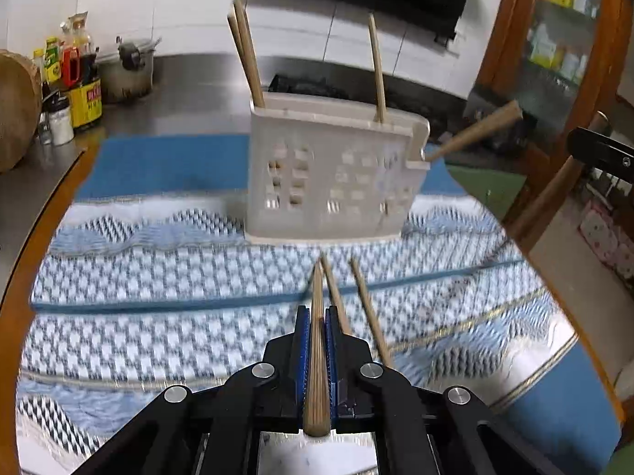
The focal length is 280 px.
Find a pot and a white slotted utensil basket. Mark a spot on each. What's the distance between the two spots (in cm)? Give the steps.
Pot: pixel (127, 66), depth ≈ 52.0 cm
White slotted utensil basket: pixel (332, 174), depth ≈ 25.6 cm
Gap across the image ≈ 66.5 cm
Depth gap = 52.0 - 25.6 = 26.4 cm
Total distance = √(gap across the image² + depth gap²) = √(66.5² + 26.4²) = 71.5 cm
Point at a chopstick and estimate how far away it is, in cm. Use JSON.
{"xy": [388, 357], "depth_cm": 22.6}
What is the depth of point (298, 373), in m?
0.080
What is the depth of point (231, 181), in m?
0.374
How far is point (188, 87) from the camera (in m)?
0.787
